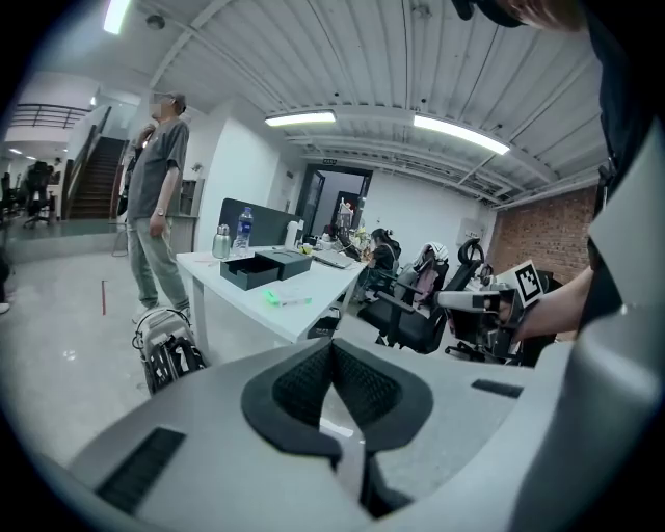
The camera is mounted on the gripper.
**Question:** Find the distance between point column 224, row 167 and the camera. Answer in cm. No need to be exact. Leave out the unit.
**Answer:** 203

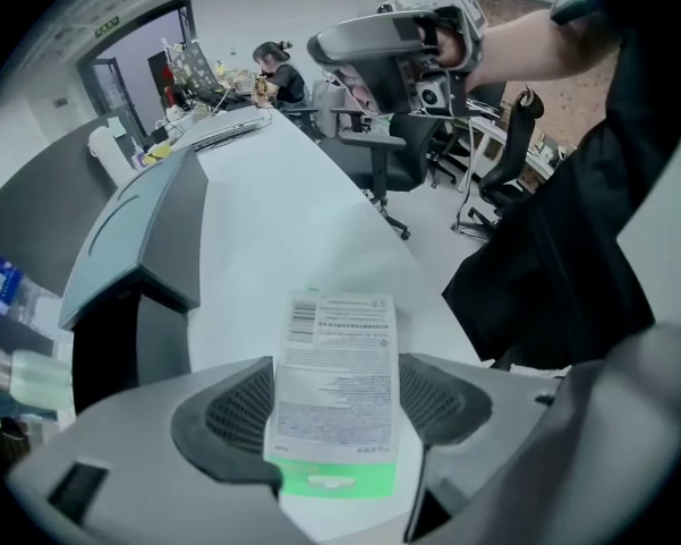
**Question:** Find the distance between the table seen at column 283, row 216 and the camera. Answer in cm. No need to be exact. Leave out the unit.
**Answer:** 18

